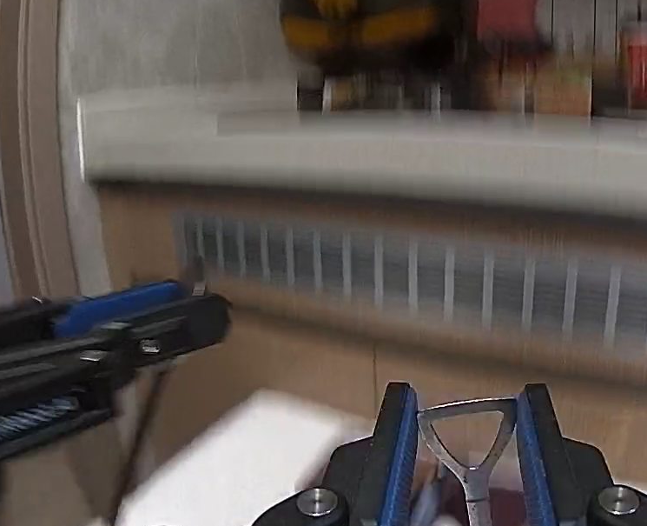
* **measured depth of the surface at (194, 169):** 61 centimeters
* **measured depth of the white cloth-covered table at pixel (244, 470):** 52 centimeters
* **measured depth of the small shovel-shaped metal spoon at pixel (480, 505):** 11 centimeters
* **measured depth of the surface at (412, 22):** 63 centimeters
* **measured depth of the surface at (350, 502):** 8 centimeters
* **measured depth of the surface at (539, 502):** 8 centimeters
